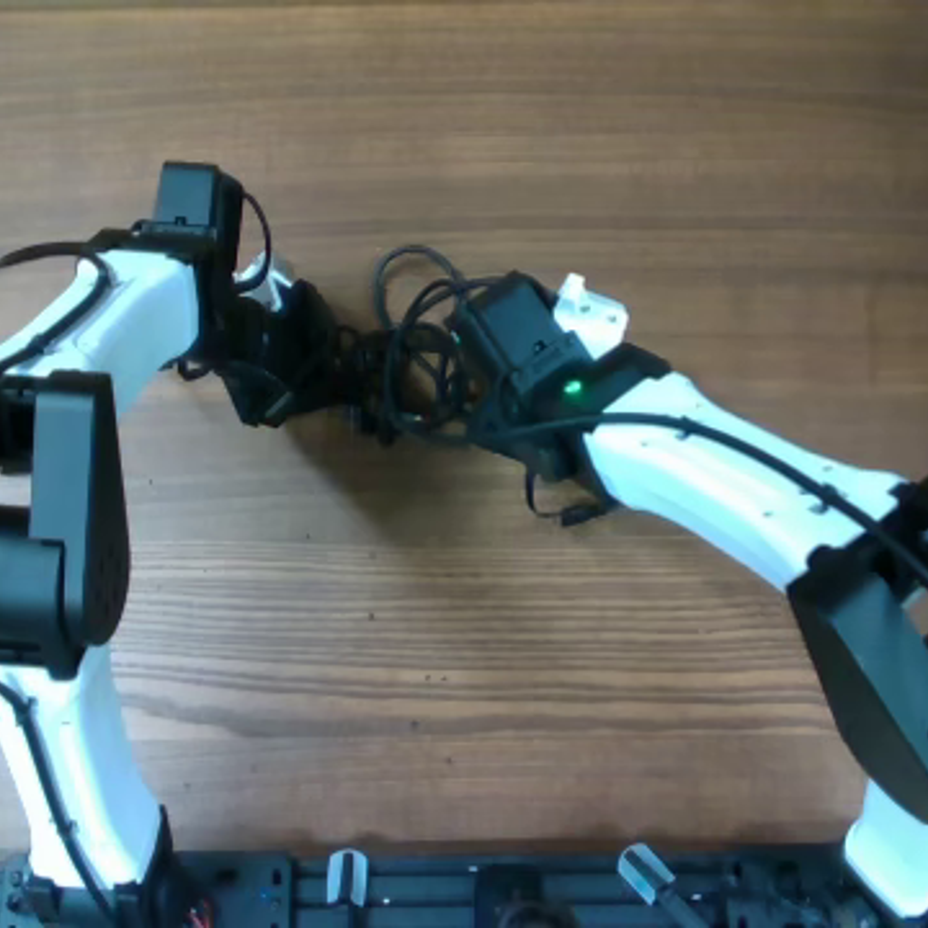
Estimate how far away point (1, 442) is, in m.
0.550
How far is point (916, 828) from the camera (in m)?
0.568
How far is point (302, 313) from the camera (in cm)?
85.9
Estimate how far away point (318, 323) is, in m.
0.847
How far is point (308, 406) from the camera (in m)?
0.880
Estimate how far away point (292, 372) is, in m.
0.852
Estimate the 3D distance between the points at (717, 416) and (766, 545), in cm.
8.9
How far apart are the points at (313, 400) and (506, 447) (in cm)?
15.6
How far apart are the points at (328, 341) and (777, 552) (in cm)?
42.0
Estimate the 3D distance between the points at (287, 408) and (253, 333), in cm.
7.5
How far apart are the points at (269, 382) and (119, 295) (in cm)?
22.8
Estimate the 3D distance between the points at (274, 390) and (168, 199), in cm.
15.6
